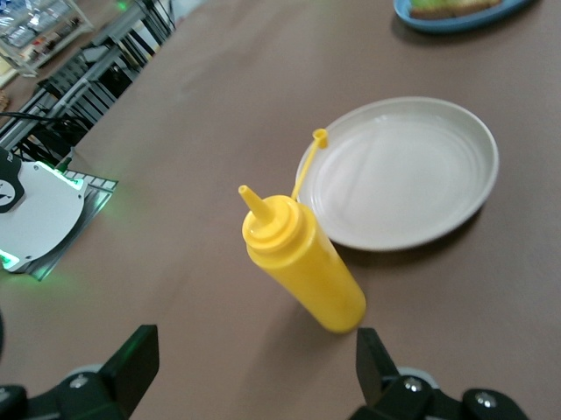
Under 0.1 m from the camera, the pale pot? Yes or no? This image doesn't seem to have a pale pot in it.
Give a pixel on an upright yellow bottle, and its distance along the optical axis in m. (302, 262), 0.20 m
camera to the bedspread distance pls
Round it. No bedspread in view, so I can't say.
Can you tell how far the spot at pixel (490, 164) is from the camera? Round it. ~0.31 m.
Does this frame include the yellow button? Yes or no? No.
